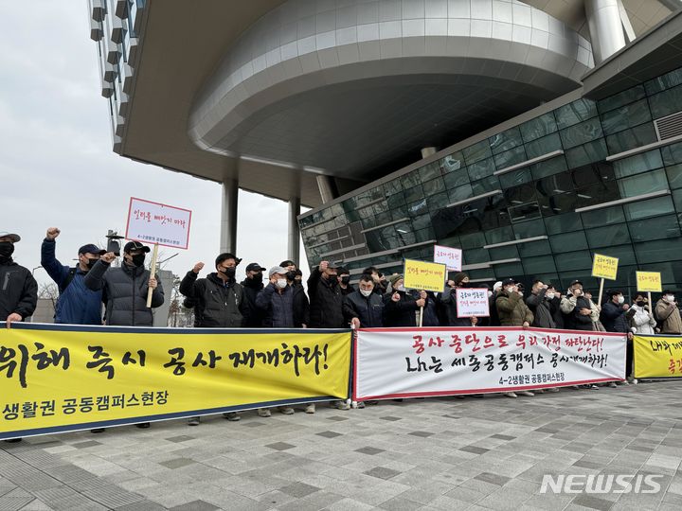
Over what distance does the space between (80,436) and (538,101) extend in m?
27.5

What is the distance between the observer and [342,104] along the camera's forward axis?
2648 centimetres

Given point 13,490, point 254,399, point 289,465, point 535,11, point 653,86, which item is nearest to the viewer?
point 13,490

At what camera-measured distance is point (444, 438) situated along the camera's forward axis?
4.37 meters

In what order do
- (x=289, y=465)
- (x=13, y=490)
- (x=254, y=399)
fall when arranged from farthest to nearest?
(x=254, y=399) > (x=289, y=465) > (x=13, y=490)

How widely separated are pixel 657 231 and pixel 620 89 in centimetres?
613

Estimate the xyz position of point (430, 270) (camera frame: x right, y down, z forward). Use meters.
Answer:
(1.42, 0.23, 7.05)

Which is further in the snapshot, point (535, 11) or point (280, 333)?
point (535, 11)

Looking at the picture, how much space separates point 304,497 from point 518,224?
23050 mm

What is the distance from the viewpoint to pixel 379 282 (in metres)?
8.08

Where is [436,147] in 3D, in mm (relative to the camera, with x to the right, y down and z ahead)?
(6823, -7773, 31766)

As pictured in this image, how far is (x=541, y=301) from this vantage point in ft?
28.0

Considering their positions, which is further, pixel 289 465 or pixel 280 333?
pixel 280 333

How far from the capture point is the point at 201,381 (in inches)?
188

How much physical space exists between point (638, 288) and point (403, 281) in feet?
21.6

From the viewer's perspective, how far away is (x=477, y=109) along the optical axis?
26.8 metres

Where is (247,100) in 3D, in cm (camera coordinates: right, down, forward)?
(-551, -915, 2617)

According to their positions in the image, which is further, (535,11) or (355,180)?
(355,180)

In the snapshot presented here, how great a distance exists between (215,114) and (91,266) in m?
25.3

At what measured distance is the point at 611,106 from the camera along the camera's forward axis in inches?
754

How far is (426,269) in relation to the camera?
23.0ft

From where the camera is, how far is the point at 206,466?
133 inches

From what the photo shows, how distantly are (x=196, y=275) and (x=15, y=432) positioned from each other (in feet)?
7.62
